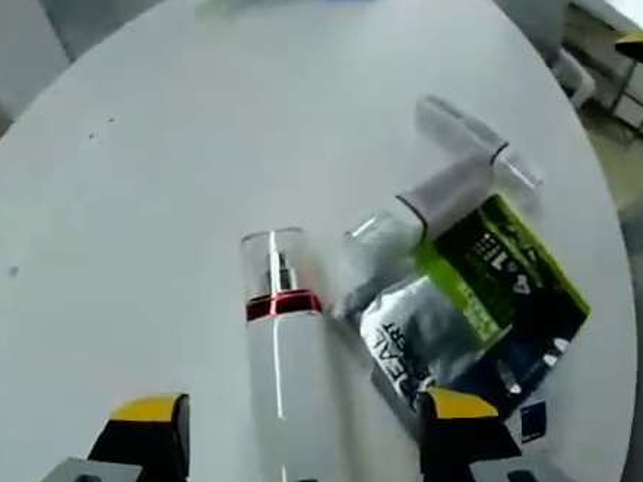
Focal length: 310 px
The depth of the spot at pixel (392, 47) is 35.3 cm.
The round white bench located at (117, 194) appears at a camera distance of 24.4 cm.
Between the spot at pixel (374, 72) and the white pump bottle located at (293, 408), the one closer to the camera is the white pump bottle located at (293, 408).
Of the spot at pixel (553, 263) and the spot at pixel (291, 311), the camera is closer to the spot at pixel (291, 311).
